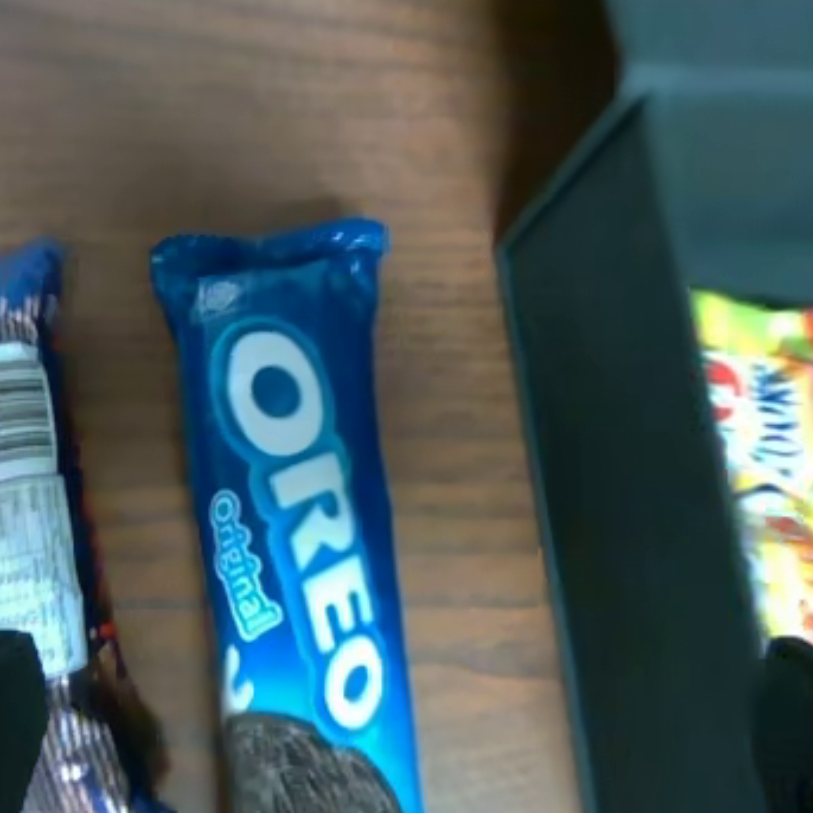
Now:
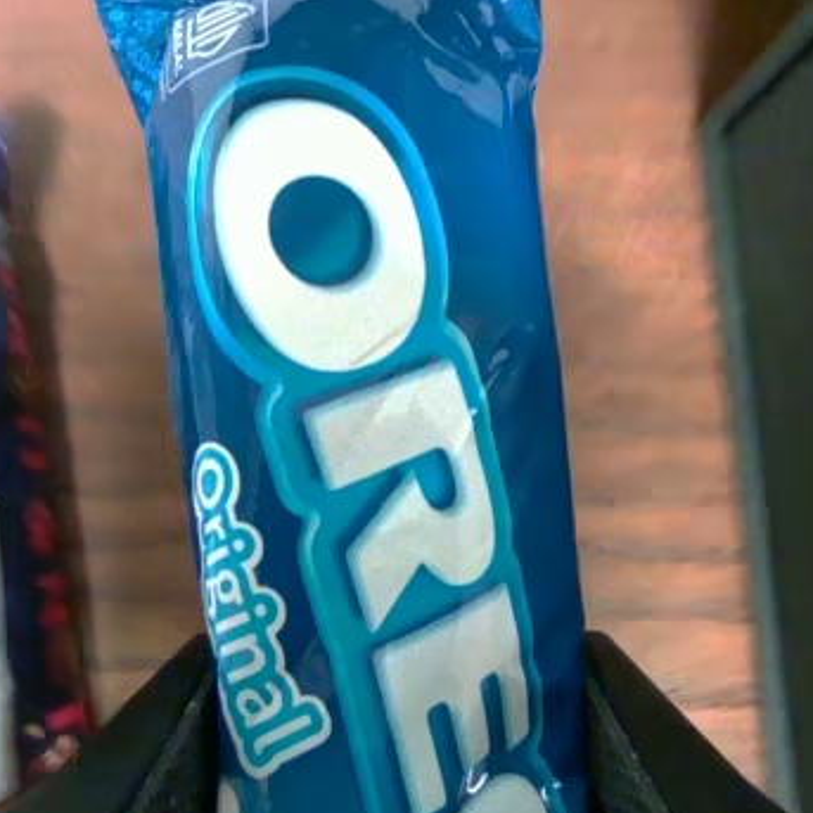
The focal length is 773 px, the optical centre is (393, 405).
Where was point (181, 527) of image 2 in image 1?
[173, 511]
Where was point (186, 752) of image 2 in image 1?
on the gripper
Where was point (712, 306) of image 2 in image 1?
[508, 359]
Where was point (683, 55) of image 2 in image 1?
[483, 207]
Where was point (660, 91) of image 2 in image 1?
[469, 228]
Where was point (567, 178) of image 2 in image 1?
[415, 282]
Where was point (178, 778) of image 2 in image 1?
on the gripper
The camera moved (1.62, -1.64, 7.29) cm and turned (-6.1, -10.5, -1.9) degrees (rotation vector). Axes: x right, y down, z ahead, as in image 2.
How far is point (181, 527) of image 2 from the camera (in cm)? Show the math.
Match in image 1: (173, 511)
Lens distortion: small
Corrected for the turn = (173, 511) rotated by (6.1, 10.5, 1.9) degrees = (319, 421)
Shift in x = 319 − 181 = 138 px
Pixels from centre = 319 − 393 = -74 px
Depth = (focal length × move right − pixels from centre × move ahead) ÷ shift = (773 × 1.62 − (-74) × 7.29) ÷ 138 = (1252.26 − (-539.46)) ÷ 138 = 1791.72 ÷ 138 = 13.0 cm
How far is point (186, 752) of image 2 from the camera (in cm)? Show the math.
Match in image 1: it moves with the camera, so can't triangulate
Depth ≈ 7.6 cm
